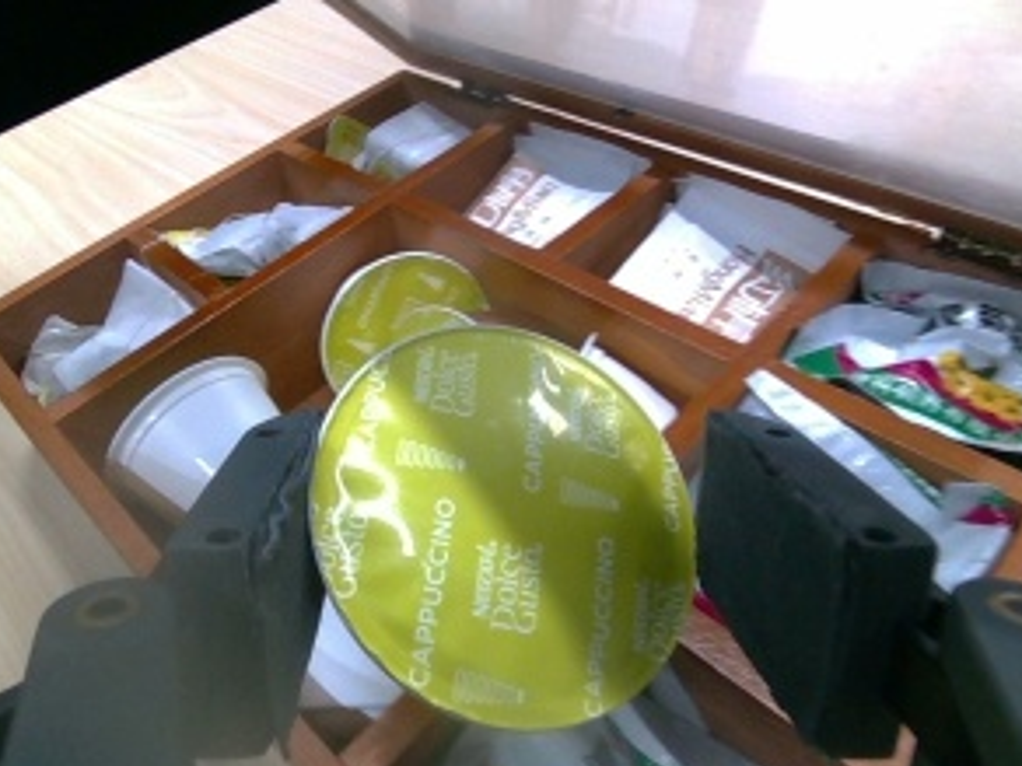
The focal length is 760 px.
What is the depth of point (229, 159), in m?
0.39
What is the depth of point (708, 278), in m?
0.21
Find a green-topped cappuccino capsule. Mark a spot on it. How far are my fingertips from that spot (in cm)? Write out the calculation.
Where the fingertips would meet: at (506, 477), depth ≈ 11.2 cm
Green-topped cappuccino capsule: at (502, 519), depth ≈ 8.6 cm
Forward = object depth − fingertip depth = 8.6 − 11.2 = -2.6 cm
Right of the fingertips ≈ -0.3 cm
Down from the fingertips ≈ 0.3 cm
Distance = √(forward² + right² + down²) = √((-2.6)² + (-0.3)² + 0.3²) = 2.6 cm
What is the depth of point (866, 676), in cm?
7.0
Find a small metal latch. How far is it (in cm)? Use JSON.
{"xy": [1002, 257], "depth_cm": 18.2}
